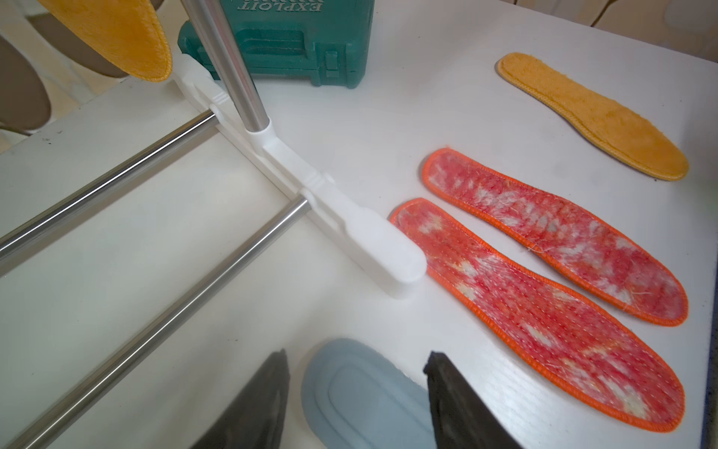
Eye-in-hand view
- which is deeper the point at (466, 328) or the point at (396, 103)
- The point at (396, 103), it's more distant.
- which is deeper the point at (214, 398) or the point at (485, 427)
- The point at (214, 398), it's more distant.
- which is deeper the point at (305, 152) or the point at (554, 277)
- The point at (305, 152), it's more distant.
- Estimate the camera's range to the point at (255, 213). I need it in cm.
- Approximately 26.2 centimeters.
- Say how far the point at (214, 398) is from the point at (255, 213). I need it in cm.
- They're about 15.2 centimeters apart.
